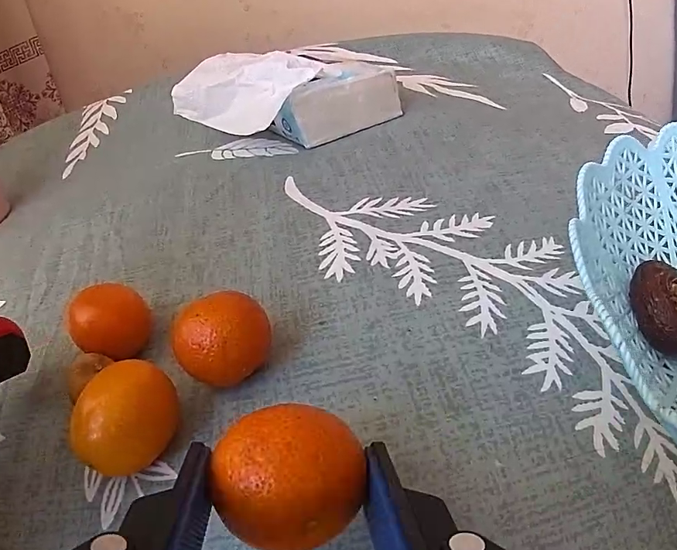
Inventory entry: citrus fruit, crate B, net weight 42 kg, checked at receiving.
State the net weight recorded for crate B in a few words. 42 kg
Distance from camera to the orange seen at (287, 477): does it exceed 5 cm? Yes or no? yes
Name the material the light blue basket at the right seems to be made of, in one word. Plastic
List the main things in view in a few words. Orange fruits, small brown fruit, tissue pack, blue basket, dark brown fruit, tablecloth, gripper
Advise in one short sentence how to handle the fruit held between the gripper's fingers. Hold it with a gentle, steady grip so the skin isn't bruised or split.
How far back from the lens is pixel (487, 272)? about 21.6 cm
